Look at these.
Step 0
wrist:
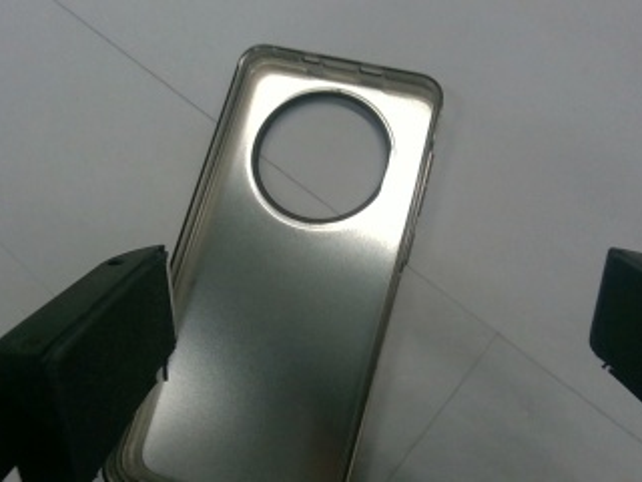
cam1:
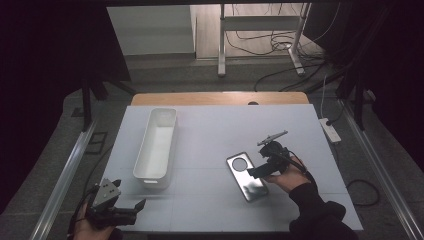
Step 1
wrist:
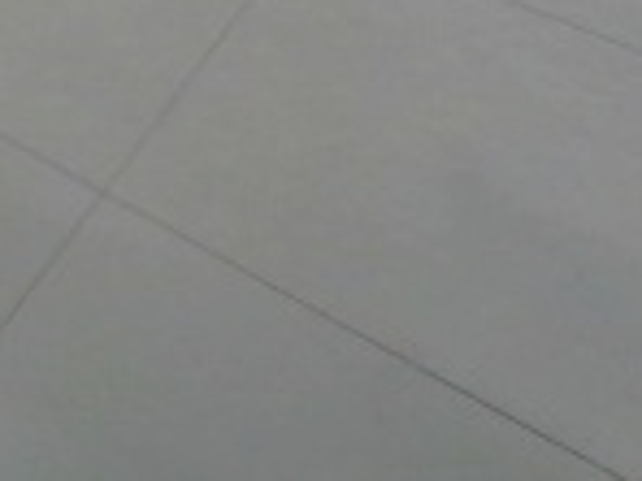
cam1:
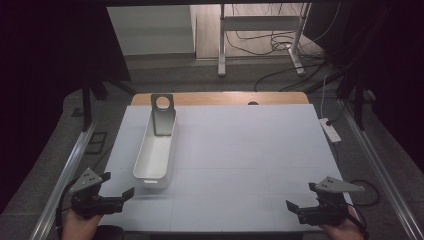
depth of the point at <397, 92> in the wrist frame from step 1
around 8.7 inches
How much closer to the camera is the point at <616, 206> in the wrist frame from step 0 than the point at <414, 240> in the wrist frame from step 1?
2.2 inches
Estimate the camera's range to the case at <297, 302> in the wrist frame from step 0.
around 6.2 inches
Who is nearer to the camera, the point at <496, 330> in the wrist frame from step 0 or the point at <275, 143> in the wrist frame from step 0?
the point at <496, 330> in the wrist frame from step 0
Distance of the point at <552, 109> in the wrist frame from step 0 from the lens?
around 6.3 inches
